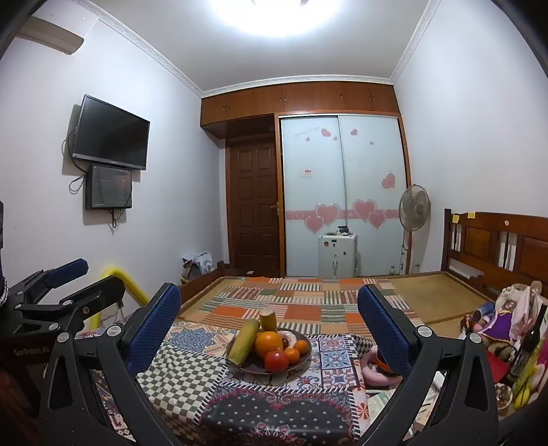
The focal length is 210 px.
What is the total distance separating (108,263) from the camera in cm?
116.7

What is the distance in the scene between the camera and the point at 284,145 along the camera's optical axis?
7.603 ft

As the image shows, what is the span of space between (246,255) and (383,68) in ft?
10.44

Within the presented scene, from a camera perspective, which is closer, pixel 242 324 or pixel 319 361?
pixel 319 361

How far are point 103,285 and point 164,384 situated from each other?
34.5cm

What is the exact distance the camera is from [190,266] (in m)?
2.09

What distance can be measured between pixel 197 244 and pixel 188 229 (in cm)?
26.6

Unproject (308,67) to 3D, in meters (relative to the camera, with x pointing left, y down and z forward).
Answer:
(-0.478, -1.852, 1.912)

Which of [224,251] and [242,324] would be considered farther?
[224,251]

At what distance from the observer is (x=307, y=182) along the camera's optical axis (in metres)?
2.30

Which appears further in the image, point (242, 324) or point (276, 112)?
point (276, 112)

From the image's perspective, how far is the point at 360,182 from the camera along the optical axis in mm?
2149

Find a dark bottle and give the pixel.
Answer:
[526,347]

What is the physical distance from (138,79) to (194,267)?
1.95 metres

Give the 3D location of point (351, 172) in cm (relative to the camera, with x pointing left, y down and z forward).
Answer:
(-92.7, -61.2, 216.7)

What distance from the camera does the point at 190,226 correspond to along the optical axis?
7.689 feet

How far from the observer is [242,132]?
2.83 metres

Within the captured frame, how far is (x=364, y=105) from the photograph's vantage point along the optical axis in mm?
2020
